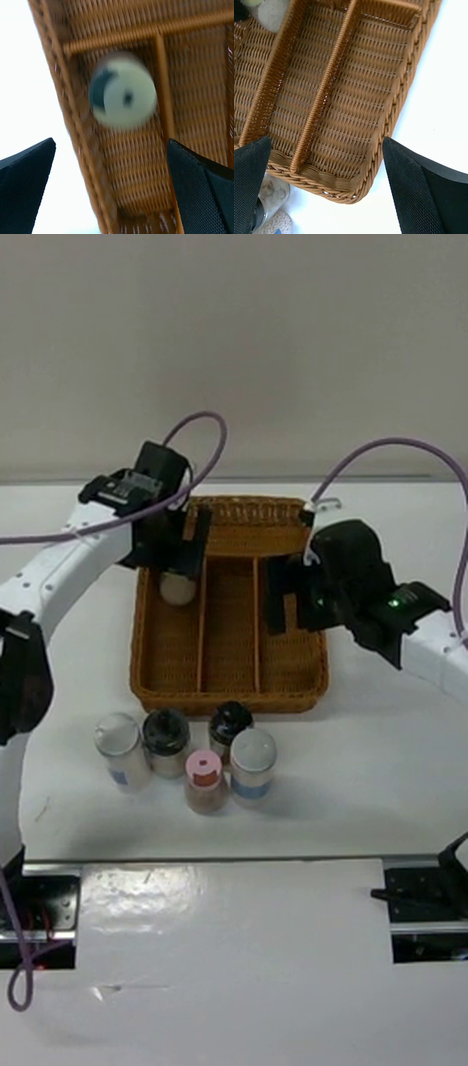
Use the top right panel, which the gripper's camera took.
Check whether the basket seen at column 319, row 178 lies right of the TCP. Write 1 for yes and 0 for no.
0
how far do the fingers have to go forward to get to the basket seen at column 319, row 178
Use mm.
26
